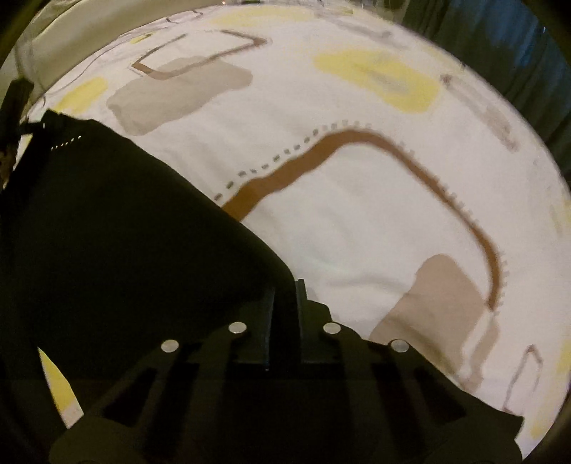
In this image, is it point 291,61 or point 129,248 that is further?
point 291,61

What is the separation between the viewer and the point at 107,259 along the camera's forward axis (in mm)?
116

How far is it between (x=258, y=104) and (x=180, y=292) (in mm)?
187

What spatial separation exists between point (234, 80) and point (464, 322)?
13.66 inches

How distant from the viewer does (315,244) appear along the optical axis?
143 millimetres

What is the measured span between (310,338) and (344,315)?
61mm

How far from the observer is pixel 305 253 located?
0.14 meters

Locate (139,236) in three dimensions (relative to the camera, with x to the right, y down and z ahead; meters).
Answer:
(-0.099, 0.003, 0.125)

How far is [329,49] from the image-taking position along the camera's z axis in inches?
11.34

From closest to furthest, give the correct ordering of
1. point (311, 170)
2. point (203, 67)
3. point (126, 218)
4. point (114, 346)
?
point (114, 346) → point (126, 218) → point (311, 170) → point (203, 67)

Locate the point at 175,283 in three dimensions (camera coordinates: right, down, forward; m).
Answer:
(-0.066, 0.032, 0.118)

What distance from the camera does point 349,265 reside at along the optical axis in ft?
0.46

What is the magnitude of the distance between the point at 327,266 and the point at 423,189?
0.398ft

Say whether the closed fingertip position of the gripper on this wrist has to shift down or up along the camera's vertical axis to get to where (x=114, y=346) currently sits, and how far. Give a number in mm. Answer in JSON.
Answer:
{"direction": "down", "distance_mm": 40}

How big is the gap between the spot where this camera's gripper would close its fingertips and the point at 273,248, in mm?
29

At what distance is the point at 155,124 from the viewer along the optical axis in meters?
0.18

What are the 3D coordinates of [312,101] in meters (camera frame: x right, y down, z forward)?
(0.028, -0.139, 0.206)

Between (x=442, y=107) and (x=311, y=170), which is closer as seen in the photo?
(x=311, y=170)

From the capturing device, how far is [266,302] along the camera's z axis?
0.10 metres

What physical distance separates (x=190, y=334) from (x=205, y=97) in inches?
9.08

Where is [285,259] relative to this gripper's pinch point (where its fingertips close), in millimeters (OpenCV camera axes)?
(-1, -19, 9)

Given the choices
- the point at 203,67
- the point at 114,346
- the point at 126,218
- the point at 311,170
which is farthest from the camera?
the point at 203,67

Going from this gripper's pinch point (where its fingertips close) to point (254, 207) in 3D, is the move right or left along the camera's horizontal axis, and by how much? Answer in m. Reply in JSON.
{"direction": "left", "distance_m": 0.022}

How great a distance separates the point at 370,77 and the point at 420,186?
20.3 centimetres

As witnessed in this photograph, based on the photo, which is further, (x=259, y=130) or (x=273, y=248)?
(x=259, y=130)

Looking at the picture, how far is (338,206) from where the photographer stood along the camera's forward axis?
0.16 metres

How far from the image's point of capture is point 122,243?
4.77 inches
